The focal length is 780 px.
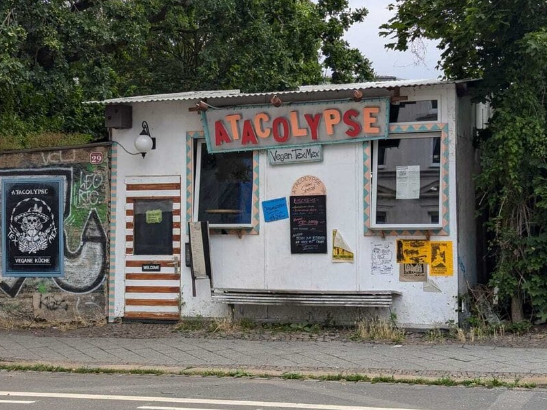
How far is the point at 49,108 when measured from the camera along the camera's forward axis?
18233 millimetres

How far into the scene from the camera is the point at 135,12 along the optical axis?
1640 centimetres

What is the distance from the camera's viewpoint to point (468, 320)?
37.1ft

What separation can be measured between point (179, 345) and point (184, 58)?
1606cm

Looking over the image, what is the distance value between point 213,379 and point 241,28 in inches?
401

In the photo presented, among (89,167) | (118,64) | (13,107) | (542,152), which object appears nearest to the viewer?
(542,152)

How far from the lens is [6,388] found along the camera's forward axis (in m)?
8.55

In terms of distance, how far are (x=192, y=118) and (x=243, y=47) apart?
5.45 metres

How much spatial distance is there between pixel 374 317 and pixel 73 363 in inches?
174

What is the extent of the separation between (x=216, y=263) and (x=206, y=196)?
1.10 m

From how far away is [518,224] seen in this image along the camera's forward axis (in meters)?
11.2

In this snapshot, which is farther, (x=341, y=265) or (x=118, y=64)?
(x=118, y=64)

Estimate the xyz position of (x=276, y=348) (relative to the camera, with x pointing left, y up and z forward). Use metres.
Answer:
(-0.05, -1.98, 10.69)

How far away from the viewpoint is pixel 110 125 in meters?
12.7

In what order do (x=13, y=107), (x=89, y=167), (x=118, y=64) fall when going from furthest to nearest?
1. (x=118, y=64)
2. (x=13, y=107)
3. (x=89, y=167)

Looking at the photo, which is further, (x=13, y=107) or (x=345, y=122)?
(x=13, y=107)

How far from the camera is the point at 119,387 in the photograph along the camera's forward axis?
28.2ft

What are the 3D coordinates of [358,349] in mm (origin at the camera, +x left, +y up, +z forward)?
(-1157, -1956, 10519)

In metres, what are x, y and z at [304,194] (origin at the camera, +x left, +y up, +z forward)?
(-0.48, 0.17, 11.96)

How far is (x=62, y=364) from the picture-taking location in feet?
33.2

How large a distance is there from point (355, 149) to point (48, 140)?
5.75 meters

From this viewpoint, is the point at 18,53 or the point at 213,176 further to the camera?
the point at 18,53

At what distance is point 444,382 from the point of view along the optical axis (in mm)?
8498
